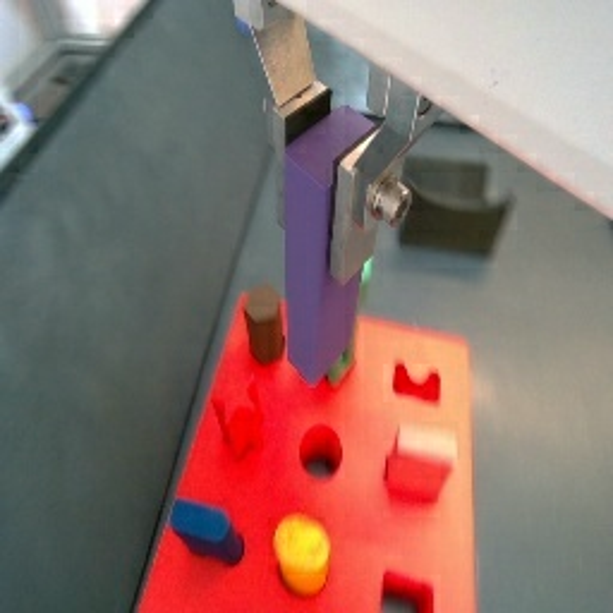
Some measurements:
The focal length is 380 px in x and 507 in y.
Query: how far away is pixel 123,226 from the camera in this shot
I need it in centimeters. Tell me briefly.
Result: It's about 37.9 cm away.
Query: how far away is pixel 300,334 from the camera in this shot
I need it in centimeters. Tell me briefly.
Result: It's about 17.5 cm away.
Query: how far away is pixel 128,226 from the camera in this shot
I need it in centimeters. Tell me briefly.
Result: It's about 38.3 cm away.
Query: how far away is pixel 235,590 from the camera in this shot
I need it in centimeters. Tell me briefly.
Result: It's about 26.8 cm away.
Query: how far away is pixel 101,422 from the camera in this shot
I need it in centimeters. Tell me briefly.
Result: It's about 32.0 cm away.
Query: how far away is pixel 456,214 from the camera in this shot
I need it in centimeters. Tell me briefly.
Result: It's about 45.1 cm away.
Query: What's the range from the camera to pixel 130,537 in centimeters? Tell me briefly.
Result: Roughly 31.5 cm.
